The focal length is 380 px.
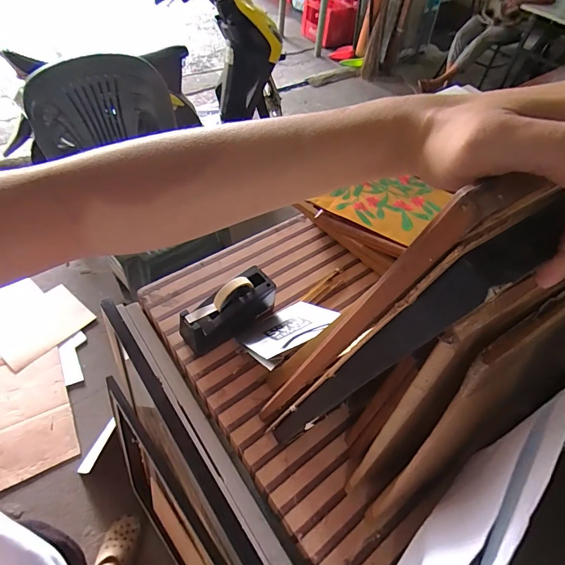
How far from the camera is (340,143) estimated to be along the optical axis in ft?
0.726

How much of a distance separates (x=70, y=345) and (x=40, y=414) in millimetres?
287

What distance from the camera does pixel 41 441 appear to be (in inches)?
52.48

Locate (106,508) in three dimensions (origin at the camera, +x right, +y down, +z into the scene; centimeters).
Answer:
(-56.4, 72.2, 121.1)

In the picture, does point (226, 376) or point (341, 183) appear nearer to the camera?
point (341, 183)

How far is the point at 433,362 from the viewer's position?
326 millimetres

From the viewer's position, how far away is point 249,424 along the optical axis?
0.704m

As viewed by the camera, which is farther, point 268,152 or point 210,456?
point 210,456

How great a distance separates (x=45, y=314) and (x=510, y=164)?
1884 millimetres

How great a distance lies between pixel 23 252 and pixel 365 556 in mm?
638

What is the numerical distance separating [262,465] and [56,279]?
5.088ft

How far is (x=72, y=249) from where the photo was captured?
0.858 feet

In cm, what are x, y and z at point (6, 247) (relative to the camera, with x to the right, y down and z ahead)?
(-17.5, -2.2, 24.0)

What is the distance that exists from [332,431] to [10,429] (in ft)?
4.160

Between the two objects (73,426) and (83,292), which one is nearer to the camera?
(73,426)

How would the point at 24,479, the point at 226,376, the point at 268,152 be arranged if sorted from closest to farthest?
the point at 268,152 < the point at 226,376 < the point at 24,479

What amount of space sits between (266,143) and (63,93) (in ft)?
4.146

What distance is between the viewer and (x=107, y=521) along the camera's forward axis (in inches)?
46.80

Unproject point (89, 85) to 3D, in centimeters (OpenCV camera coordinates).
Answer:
(-61.3, -62.5, 120.4)

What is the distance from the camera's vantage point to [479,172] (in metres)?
0.170

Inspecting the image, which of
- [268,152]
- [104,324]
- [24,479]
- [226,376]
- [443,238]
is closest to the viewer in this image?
[443,238]

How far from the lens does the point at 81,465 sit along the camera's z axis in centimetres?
127.8

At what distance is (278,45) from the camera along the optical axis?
2.088 m
